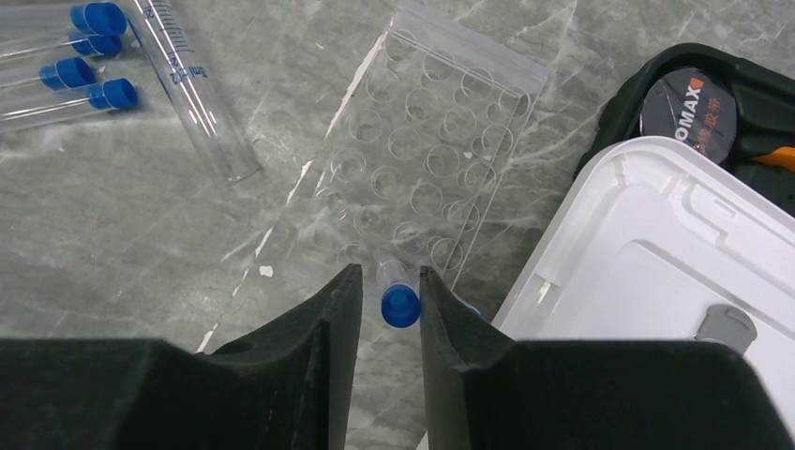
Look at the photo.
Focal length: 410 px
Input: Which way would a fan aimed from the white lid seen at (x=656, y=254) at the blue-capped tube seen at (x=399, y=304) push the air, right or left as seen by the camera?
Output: left
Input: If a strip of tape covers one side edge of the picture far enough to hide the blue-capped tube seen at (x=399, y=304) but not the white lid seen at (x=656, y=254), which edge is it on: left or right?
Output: left
